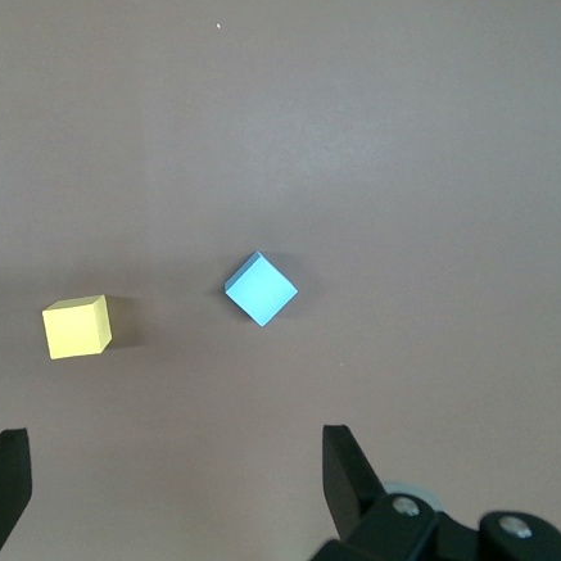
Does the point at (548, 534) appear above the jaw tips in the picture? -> No.
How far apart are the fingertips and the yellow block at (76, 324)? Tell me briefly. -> 448 millimetres away.
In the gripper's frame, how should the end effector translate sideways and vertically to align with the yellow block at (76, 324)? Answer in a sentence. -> Move the gripper 143 millimetres left and 71 millimetres down.
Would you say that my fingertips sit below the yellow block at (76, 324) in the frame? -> Yes.
